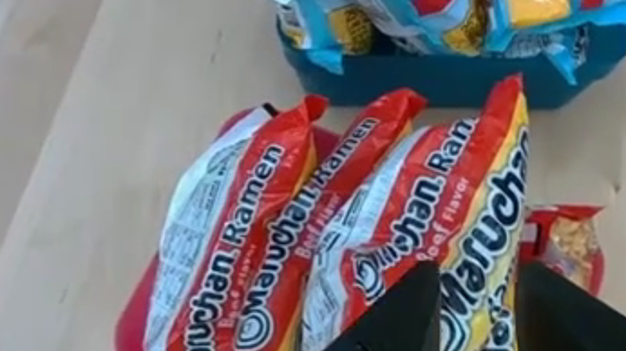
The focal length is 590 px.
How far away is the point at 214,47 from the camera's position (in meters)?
0.369

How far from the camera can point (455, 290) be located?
171 mm

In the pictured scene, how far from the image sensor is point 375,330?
7.5cm

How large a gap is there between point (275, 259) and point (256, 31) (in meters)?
0.203

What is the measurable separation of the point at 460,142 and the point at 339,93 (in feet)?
0.472

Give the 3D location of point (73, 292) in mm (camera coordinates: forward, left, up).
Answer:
(323, 119, -59)

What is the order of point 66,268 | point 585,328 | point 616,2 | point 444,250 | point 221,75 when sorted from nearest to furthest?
point 585,328
point 444,250
point 616,2
point 66,268
point 221,75

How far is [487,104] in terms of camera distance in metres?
0.198

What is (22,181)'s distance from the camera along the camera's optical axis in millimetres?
345

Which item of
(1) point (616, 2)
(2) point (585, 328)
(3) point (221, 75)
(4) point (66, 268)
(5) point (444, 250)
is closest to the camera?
(2) point (585, 328)

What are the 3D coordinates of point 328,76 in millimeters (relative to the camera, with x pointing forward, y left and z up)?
(310, -9, 52)

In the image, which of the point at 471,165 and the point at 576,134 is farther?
the point at 576,134

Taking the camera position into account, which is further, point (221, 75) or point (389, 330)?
point (221, 75)

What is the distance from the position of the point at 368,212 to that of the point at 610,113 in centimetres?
23.1

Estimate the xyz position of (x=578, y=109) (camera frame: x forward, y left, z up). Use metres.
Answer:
(0.345, -0.166, 0.042)

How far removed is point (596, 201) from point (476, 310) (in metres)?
0.197

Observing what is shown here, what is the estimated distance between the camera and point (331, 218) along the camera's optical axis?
0.644 ft

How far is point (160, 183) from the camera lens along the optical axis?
1.117ft

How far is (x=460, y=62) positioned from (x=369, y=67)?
0.152 feet

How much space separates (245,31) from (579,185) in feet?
0.735

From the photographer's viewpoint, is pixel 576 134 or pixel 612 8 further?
pixel 576 134

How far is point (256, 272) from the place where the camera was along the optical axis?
212mm

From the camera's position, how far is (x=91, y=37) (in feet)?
1.230
